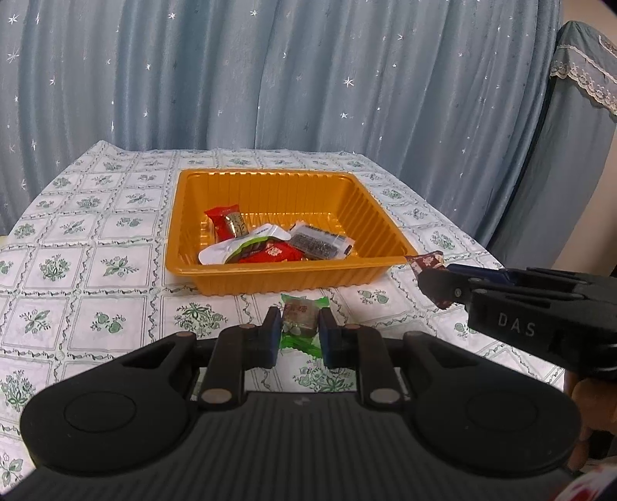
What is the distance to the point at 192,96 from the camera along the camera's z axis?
0.669 meters

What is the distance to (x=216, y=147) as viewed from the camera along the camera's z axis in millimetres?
713

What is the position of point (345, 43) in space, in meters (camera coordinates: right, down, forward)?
(0.126, -0.561, 0.658)

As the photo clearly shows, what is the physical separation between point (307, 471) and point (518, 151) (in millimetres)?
1508

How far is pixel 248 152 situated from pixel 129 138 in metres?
0.338

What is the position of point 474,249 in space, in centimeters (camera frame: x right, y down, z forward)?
(33.3, 1.2, 48.1)

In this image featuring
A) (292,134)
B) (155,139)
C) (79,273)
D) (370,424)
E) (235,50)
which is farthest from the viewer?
(292,134)

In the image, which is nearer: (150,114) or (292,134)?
(150,114)

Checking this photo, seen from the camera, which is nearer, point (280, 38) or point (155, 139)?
point (280, 38)

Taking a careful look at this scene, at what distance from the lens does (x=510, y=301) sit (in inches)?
3.83

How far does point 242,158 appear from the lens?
0.662 m

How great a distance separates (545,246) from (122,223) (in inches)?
60.64

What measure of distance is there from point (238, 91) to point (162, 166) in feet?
0.898

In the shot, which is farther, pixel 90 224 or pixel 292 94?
pixel 292 94

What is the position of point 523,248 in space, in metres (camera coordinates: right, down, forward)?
(1.046, 0.024, 1.055)

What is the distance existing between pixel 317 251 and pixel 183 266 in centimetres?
17.3

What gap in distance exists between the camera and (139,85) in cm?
56.9

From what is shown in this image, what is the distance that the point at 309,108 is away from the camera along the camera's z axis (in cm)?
78.3

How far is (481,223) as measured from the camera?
1.291 meters

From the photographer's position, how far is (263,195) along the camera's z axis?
0.435m

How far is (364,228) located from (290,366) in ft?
0.761

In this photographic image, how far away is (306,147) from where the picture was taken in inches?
33.36

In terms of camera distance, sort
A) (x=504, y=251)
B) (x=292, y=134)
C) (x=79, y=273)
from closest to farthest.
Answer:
(x=79, y=273) → (x=292, y=134) → (x=504, y=251)
